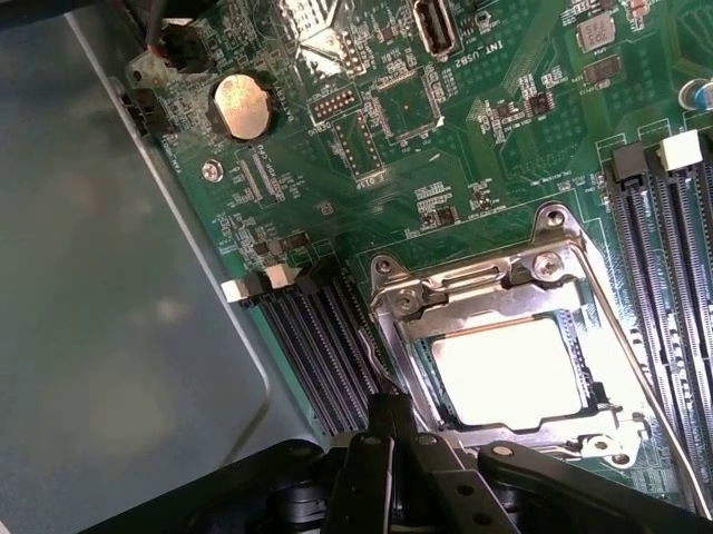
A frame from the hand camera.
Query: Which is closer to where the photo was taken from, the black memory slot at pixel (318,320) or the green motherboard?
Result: The green motherboard
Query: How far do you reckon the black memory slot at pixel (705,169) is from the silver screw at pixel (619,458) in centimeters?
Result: Around 10.5 cm
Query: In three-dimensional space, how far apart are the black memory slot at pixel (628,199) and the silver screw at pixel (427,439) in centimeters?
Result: Around 8.5 cm
